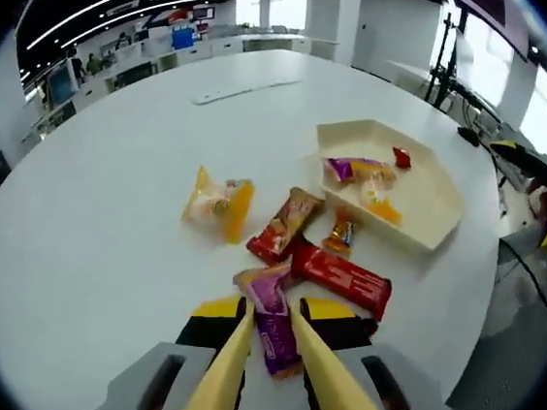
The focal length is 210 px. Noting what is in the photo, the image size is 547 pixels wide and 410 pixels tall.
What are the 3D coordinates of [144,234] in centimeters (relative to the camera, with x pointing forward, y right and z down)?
(17.6, -12.9, 2.9)

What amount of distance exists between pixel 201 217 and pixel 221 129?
7.47 inches

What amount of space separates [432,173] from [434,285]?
0.171 metres

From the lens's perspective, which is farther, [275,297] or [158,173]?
[158,173]

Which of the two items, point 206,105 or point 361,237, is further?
point 206,105

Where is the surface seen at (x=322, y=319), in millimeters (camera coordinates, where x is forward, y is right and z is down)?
(78, 22, 50)

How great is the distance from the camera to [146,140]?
0.289m

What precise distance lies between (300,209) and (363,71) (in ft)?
17.034

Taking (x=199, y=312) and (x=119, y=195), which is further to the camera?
(x=119, y=195)

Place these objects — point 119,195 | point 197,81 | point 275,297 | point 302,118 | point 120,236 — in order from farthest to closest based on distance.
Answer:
point 197,81 → point 302,118 → point 119,195 → point 120,236 → point 275,297

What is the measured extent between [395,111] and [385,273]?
1.421ft

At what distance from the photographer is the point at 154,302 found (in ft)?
0.440

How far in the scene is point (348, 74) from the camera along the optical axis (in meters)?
0.619

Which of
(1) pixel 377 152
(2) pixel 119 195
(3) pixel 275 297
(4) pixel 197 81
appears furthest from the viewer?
(4) pixel 197 81

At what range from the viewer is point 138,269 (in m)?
0.151

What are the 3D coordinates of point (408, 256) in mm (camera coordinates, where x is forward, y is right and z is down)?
(166, 134, 50)

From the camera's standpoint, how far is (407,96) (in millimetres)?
544

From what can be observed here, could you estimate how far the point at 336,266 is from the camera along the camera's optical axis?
148 millimetres

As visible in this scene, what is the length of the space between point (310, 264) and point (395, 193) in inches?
5.75

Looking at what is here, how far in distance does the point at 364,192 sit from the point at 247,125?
0.208 meters

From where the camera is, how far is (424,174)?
0.239 m

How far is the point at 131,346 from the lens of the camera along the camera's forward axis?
0.346ft

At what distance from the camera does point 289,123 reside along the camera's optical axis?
0.314m
